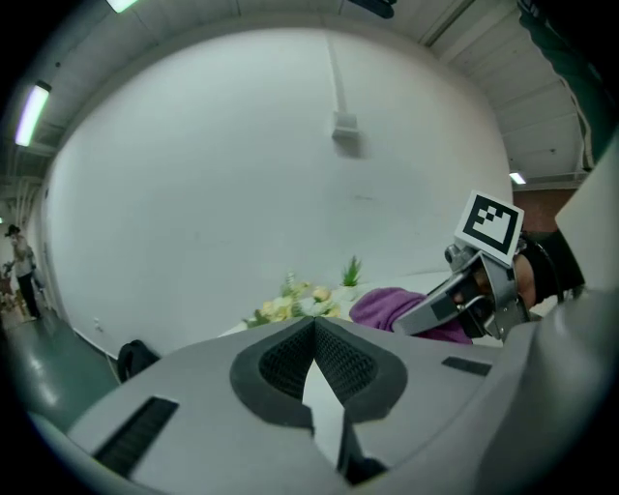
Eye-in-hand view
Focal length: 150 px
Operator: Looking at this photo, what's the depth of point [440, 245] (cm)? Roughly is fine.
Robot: 58 centimeters
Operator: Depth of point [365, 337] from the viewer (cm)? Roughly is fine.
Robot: 7 centimeters
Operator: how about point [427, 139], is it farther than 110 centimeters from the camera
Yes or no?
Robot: no
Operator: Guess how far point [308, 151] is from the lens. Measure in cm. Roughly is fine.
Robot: 45 centimeters
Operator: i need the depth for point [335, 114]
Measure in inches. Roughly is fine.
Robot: 16 inches
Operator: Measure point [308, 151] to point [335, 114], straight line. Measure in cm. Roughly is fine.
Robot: 16 centimeters
